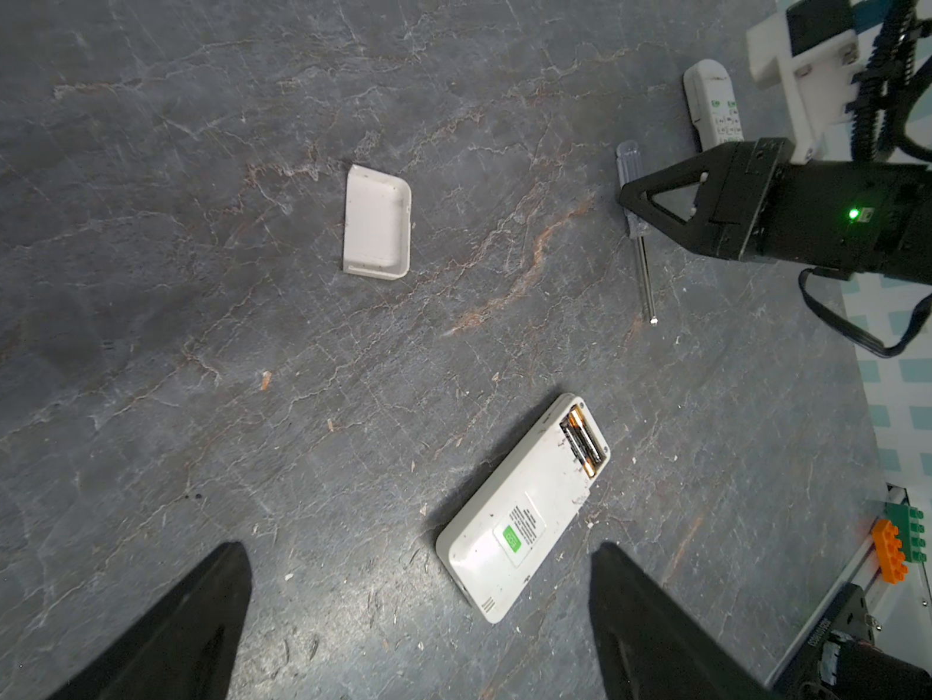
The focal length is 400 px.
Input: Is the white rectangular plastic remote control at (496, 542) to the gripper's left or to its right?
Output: Pretty sure it's right.
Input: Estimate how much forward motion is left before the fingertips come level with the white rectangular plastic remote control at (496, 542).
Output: Still 93 mm.
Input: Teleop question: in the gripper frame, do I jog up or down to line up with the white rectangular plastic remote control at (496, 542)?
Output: Shift down.
